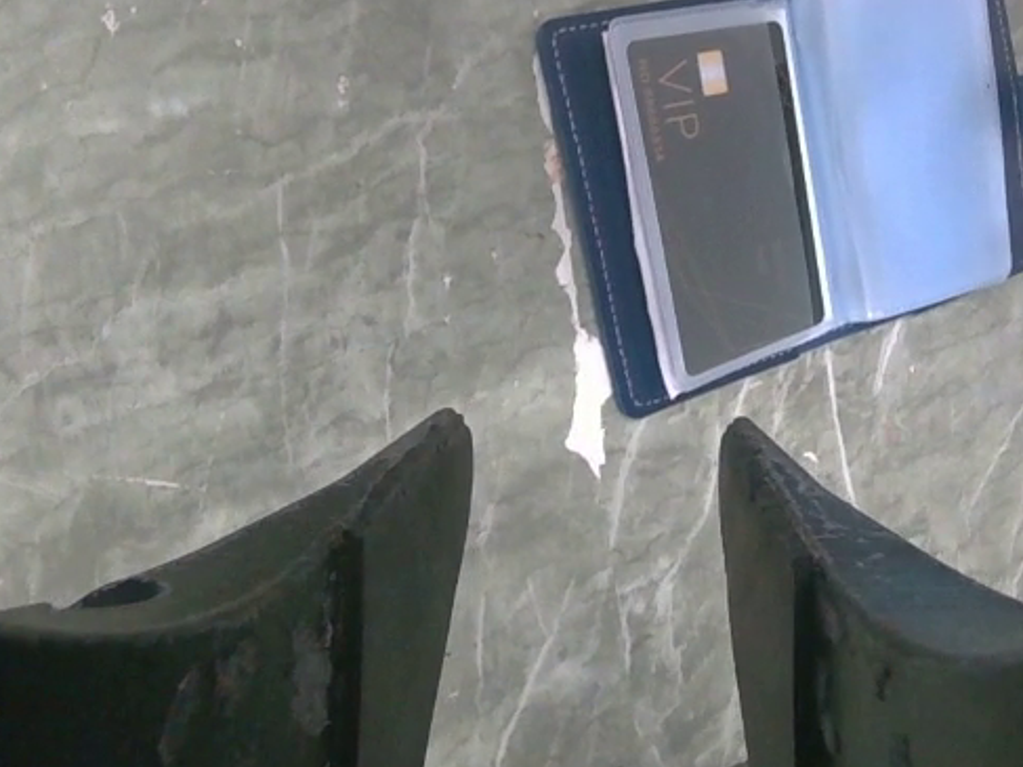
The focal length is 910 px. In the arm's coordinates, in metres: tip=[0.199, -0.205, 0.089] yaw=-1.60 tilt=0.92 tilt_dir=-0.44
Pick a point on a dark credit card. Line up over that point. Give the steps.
Dark credit card: at (719, 198)
Going straight down, the gripper lands at: (447, 369)
Gap right in the picture ≈ 0.069 m
Gap up in the picture ≈ 0.043 m
Picture right, in the arm's axes = (cos(yaw), sin(yaw)) = (cos(-1.60), sin(-1.60)) = (-0.029, -1.000)
Picture up, in the arm's axes = (-sin(yaw), cos(yaw)) = (1.000, -0.029)
Move = gap right * picture right + gap up * picture up = 0.069 * (-0.029, -1.000) + 0.043 * (1.000, -0.029) = (0.041, -0.070) m
Goal = tip + move = (0.199, -0.205) + (0.041, -0.070) = (0.240, -0.275) m
Distance to move = sqrt(0.041^2 + (-0.070)^2) = 0.081 m
Lined up before the move (within 0.02 m)? 0.081 >= 0.02, so no
